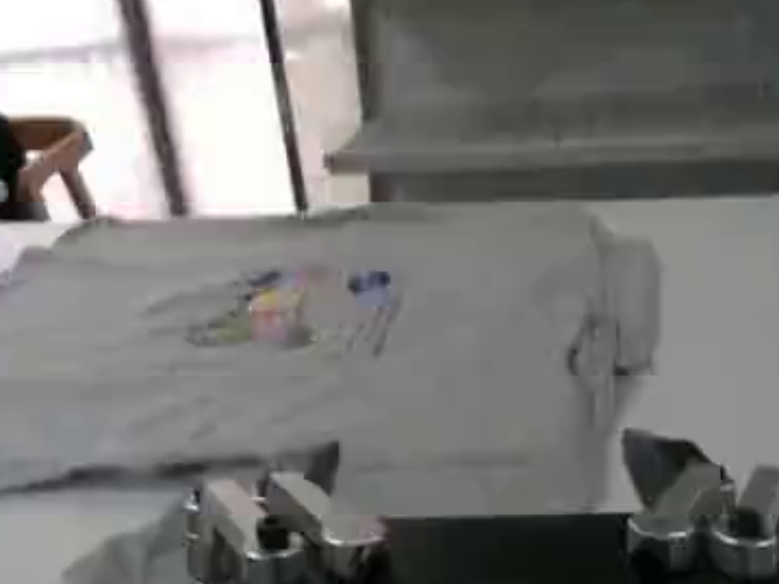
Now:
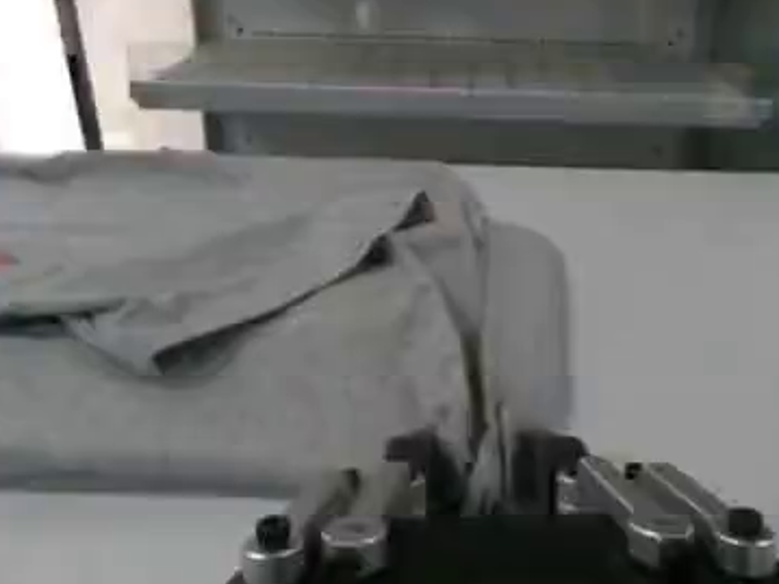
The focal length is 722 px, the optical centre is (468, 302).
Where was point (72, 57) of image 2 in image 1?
[289, 135]
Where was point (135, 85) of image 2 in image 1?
[328, 156]
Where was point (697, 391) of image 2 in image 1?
[738, 319]
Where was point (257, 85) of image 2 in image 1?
[422, 150]
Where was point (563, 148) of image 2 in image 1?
[676, 182]
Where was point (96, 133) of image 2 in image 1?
[305, 195]
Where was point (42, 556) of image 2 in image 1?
[412, 387]
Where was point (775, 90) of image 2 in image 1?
out of view
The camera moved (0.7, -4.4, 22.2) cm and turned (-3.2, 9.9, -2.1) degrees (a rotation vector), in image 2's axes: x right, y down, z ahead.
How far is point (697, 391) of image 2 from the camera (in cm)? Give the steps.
In image 1: (738, 319)
Lens distortion: small
With the camera's turn undone = (738, 319) rotated by (3.2, -9.9, 2.1) degrees = (603, 286)
Shift in y = 286 − 391 = -105 px
Pixels from centre = 286 − 302 = -16 px
Depth = (focal length × move down − pixels from centre × move ahead) ÷ shift = (722 × (-4.4) − (-16) × 22.2) ÷ (-105) = (-3176.8 − (-355.2)) ÷ (-105) = -2821.6 ÷ (-105) = 26.9 cm
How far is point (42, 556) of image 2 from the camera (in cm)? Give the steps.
In image 1: (412, 387)
Lens distortion: small
With the camera's turn undone = (412, 387) rotated by (3.2, -9.9, 2.1) degrees = (282, 344)
Shift in x = 282 − 42 = 240 px
Pixels from centre = 282 − 468 = -186 px
Depth = (focal length × move right − pixels from centre × move ahead) ÷ shift = (722 × 0.7 − (-186) × 22.2) ÷ 240 = (505.4 − (-4129.2)) ÷ 240 = 4634.6 ÷ 240 = 19.3 cm
